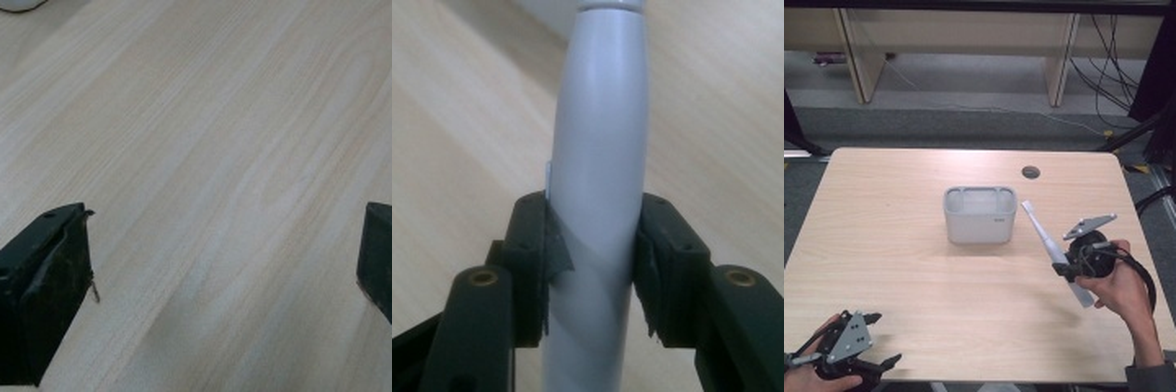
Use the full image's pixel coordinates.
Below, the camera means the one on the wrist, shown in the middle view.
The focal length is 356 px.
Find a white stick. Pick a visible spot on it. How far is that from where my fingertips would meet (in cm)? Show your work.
Where the fingertips would meet: at (584, 216), depth ≈ 11.2 cm
White stick: at (600, 163), depth ≈ 8.4 cm
Forward = object depth − fingertip depth = 8.4 − 11.2 = -2.8 cm
Right of the fingertips ≈ 0.2 cm
Down from the fingertips ≈ -1.4 cm
Total distance = √(forward² + right² + down²) = √((-2.8)² + 0.2² + (-1.4)²) = 3.1 cm
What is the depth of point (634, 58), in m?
0.08
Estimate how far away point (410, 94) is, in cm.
22.1
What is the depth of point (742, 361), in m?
0.05
